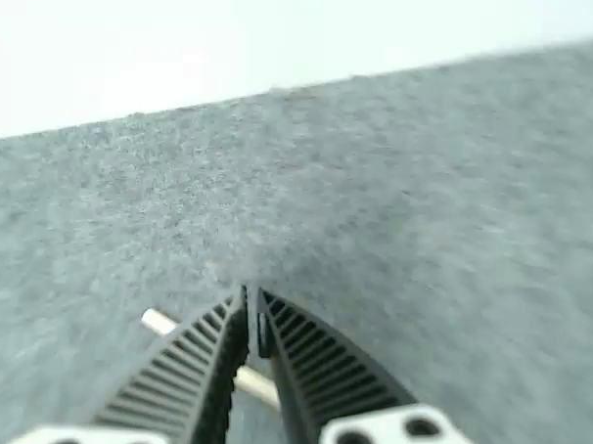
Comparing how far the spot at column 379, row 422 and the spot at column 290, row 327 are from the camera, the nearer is the spot at column 379, row 422.
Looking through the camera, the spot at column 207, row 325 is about eleven centimetres away.
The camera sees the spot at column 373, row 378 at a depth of nine centimetres.
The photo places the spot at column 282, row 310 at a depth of twelve centimetres.
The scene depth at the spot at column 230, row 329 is eleven centimetres.
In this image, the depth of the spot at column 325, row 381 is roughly nine centimetres.
